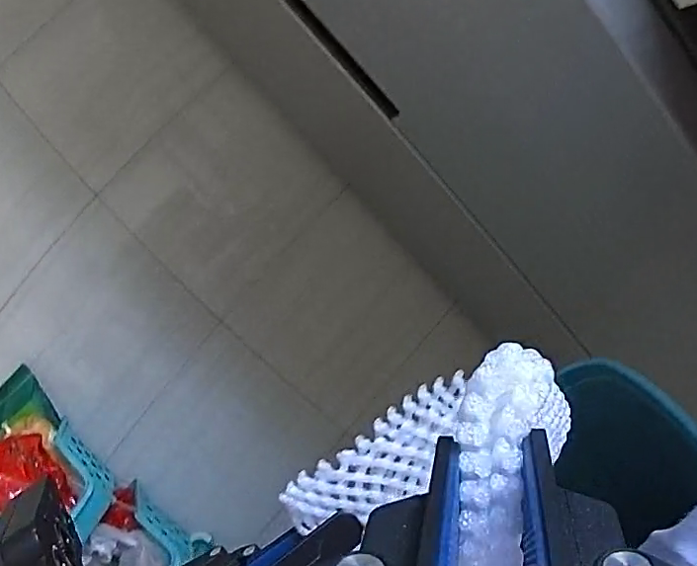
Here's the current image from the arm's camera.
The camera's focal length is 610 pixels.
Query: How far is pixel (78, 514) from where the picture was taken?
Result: 39.6 inches
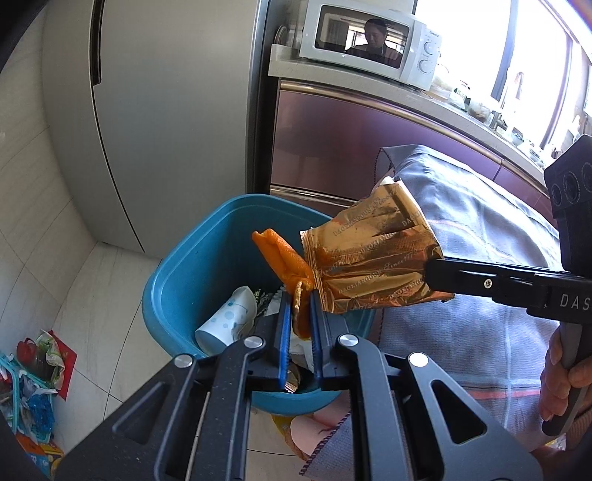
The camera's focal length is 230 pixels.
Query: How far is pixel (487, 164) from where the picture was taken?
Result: 19.4 inches
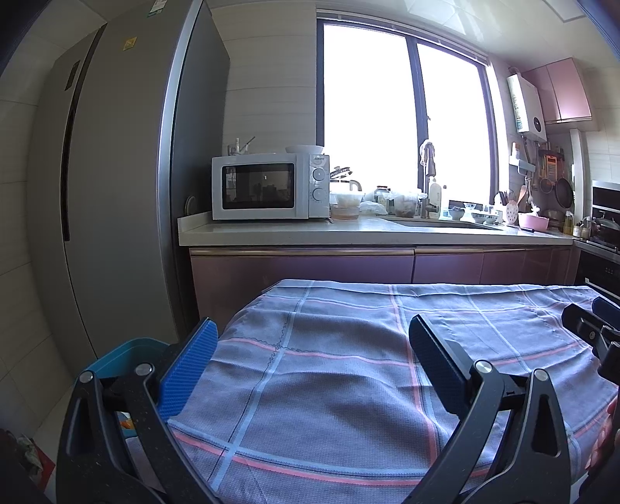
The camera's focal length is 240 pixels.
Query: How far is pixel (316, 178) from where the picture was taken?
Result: 33.1 inches
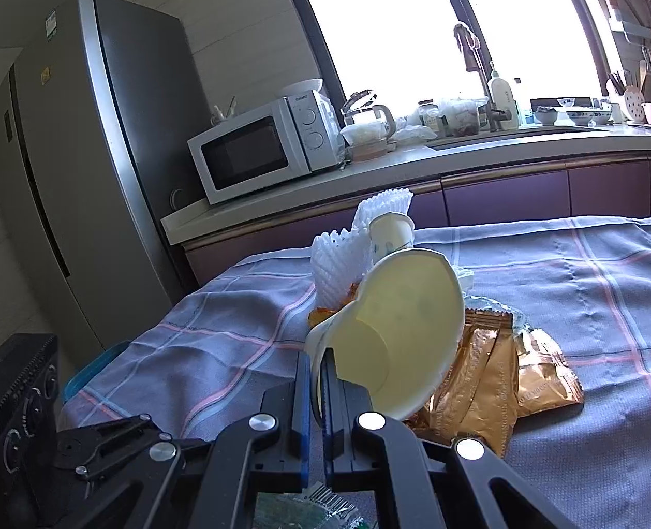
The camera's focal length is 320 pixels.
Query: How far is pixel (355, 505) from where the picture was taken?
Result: 5.3 inches
